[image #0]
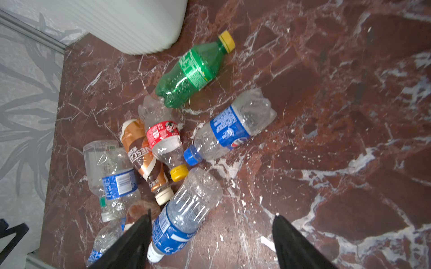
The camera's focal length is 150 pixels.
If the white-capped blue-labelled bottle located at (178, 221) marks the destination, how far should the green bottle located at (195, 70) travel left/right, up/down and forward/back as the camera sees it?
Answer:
2.1 cm left, then 21.8 cm down, then 3.1 cm back
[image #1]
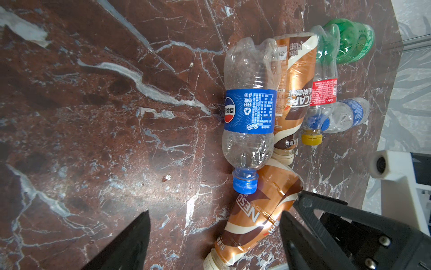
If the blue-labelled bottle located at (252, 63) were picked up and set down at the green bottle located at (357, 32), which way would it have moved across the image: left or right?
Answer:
right
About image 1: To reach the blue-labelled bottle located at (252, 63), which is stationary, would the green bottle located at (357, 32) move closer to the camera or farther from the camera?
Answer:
closer
